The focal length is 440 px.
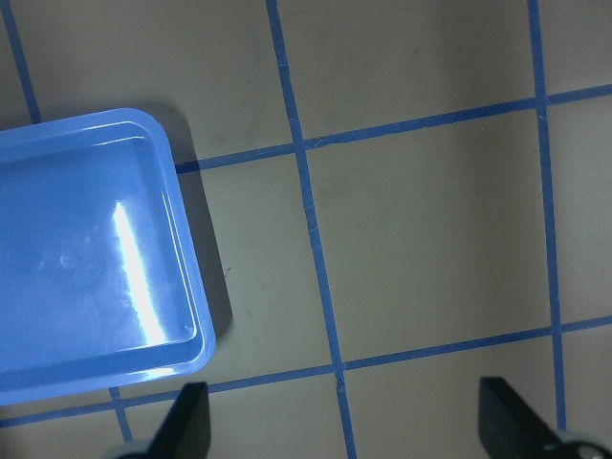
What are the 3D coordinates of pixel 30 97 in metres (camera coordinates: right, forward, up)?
(-0.269, 0.420, 0.124)

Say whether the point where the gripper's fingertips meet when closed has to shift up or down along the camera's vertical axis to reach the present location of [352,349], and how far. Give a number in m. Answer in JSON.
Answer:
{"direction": "down", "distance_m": 0.073}

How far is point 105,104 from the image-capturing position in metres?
0.422

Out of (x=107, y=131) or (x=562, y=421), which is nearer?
(x=107, y=131)

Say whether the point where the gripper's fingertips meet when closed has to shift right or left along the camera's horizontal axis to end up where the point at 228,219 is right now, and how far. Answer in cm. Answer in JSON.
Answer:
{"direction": "left", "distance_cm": 9.5}

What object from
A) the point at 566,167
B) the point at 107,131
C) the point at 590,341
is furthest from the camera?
the point at 590,341

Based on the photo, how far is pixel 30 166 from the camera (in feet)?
1.415

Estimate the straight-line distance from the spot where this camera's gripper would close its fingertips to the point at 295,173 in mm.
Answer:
302

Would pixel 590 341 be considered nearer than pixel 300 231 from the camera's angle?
No

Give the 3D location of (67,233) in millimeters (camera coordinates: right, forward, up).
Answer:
(-246, 445, -7)

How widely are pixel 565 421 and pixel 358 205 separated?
13.66 inches

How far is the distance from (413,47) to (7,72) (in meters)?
0.384

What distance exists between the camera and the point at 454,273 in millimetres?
462

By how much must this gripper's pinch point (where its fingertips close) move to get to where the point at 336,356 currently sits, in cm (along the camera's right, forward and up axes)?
(1.6, 31.9, -8.0)

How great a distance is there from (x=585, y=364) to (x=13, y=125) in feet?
2.111

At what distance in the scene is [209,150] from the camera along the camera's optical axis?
0.433 metres

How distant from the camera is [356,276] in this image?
0.461 metres

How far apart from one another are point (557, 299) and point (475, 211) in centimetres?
13.4

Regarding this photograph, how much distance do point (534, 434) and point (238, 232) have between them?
0.366m

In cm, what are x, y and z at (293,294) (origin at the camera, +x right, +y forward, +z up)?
(-2.0, 46.4, -7.1)

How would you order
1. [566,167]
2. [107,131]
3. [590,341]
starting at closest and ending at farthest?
1. [107,131]
2. [566,167]
3. [590,341]

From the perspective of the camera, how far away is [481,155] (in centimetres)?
43.8

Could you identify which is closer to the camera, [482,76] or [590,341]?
[482,76]

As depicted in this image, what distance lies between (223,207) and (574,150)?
354mm

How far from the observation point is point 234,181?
0.439m

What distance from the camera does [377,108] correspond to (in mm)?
427

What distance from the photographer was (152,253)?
1.477 feet
